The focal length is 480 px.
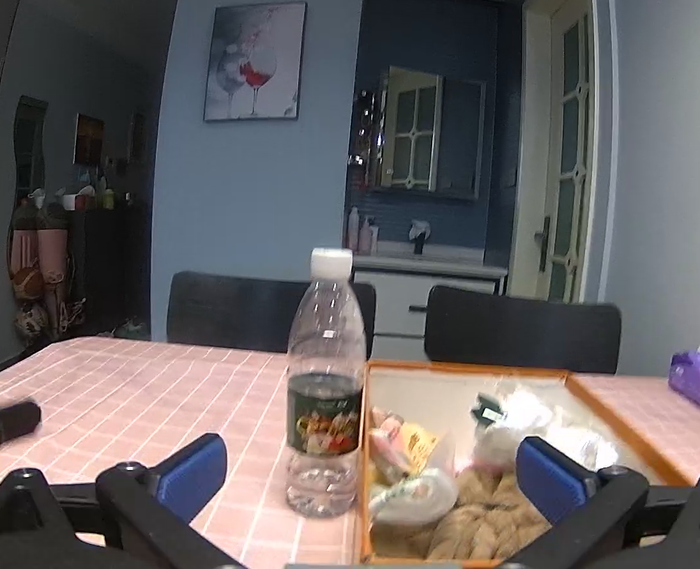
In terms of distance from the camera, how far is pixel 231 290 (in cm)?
89.4

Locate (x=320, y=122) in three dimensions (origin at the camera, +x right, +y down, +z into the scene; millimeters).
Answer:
(-130, -709, 2006)

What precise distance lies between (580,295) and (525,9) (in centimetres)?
146.1

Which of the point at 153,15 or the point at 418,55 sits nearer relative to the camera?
the point at 418,55

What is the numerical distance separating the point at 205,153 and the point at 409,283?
1103 mm

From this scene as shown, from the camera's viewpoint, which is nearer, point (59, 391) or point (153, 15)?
point (59, 391)

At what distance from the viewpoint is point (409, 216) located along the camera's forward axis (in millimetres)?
2594

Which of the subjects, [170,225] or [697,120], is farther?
[170,225]

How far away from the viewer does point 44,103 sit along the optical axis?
2528 mm

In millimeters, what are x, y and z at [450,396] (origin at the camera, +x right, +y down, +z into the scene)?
(98, 109, 450)

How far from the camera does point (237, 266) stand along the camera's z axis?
2.106 metres

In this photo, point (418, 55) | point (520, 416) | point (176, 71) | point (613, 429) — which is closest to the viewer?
point (520, 416)

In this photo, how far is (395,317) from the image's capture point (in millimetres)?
2174

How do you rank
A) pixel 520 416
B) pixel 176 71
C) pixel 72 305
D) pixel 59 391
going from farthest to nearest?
pixel 72 305
pixel 176 71
pixel 59 391
pixel 520 416

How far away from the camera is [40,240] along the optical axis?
261.3 cm

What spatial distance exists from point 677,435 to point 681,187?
0.610 m

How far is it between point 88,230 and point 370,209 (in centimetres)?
185.3

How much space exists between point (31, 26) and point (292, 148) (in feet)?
6.674

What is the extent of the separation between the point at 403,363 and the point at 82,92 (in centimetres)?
355.5

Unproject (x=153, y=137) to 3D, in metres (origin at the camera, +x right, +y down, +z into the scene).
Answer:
(-1.785, -1.362, 3.967)

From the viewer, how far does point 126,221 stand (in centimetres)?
332.3

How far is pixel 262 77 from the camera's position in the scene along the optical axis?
1.967 meters

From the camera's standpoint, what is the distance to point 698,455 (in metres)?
0.467
